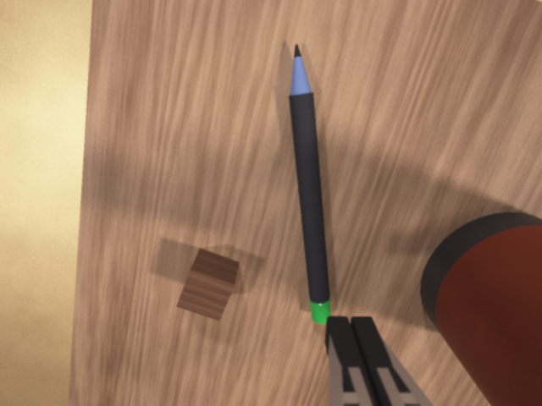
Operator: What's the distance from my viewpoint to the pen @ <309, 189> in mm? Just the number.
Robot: 130
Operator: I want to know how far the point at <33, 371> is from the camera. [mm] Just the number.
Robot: 170
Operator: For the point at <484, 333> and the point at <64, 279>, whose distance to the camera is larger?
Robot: point at <64, 279>
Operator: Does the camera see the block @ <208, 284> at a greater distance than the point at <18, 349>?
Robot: No
